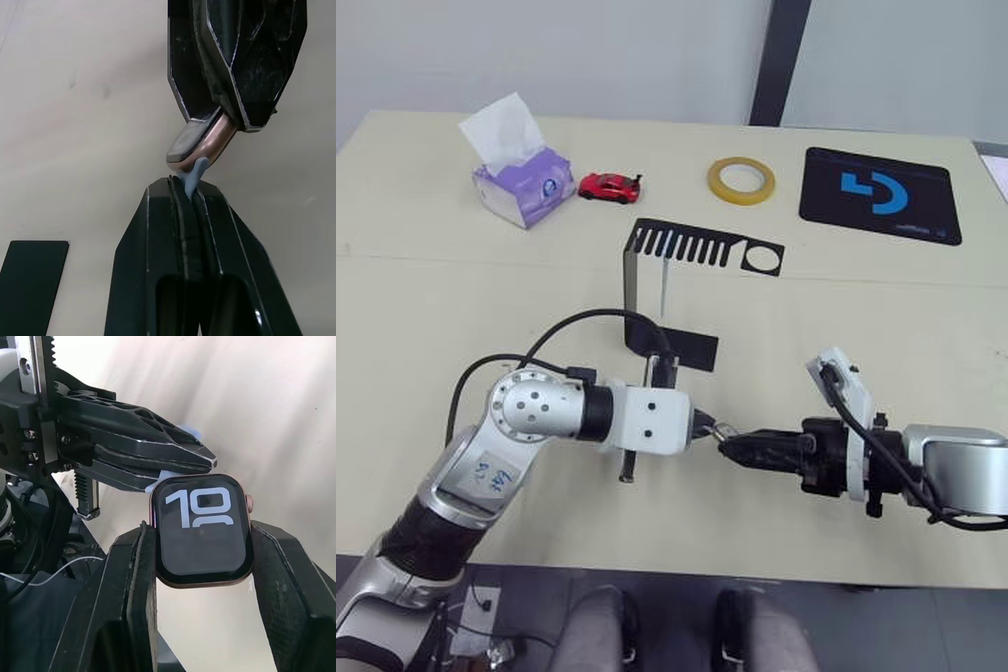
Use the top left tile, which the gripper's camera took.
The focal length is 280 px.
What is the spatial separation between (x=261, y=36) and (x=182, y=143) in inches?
1.36

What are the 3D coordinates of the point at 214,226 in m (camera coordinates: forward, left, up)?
(0.065, -0.011, -0.014)

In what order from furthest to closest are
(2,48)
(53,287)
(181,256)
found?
(2,48)
(53,287)
(181,256)

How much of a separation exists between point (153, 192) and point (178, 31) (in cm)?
6.8

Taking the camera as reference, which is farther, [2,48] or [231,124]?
[2,48]

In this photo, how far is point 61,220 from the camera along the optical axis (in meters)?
0.204

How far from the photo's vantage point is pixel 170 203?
0.238 feet

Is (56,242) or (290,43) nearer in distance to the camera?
(290,43)

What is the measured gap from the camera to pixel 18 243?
204 millimetres

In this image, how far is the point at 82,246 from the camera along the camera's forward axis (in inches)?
7.29

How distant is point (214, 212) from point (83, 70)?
0.848ft

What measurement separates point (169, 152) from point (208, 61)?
2.8cm

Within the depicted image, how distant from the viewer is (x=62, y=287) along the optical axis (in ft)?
0.573

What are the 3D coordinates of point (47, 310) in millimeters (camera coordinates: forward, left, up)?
(169, 76, -90)

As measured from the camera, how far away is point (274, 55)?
7.2cm

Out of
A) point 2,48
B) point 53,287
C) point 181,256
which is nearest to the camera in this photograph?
point 181,256

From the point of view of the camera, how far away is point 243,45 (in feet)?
0.224

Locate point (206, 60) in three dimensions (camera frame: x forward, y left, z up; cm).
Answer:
(7.4, -1.0, 2.9)

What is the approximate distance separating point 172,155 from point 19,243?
6.99 inches

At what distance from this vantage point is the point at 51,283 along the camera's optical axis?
17.7 cm

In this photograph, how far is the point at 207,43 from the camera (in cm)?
7.2

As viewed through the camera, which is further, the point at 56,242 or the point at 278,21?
the point at 56,242

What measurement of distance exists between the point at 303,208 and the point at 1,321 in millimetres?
200
